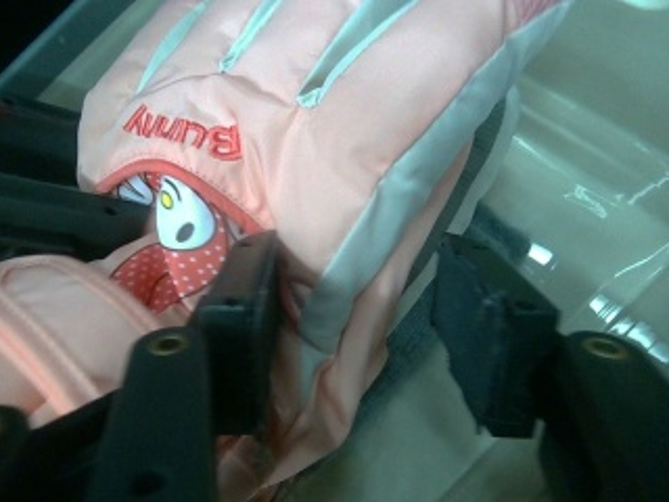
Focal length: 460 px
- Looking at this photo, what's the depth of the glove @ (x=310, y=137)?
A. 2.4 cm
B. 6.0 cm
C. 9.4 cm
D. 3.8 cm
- C. 9.4 cm
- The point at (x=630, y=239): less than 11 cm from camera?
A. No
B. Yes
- A. No
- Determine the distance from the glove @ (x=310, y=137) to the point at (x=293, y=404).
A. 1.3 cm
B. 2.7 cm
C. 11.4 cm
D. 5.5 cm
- D. 5.5 cm
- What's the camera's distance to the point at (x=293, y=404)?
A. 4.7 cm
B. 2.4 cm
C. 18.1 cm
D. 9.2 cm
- D. 9.2 cm
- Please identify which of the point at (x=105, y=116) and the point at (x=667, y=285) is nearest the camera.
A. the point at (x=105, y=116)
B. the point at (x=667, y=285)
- A. the point at (x=105, y=116)
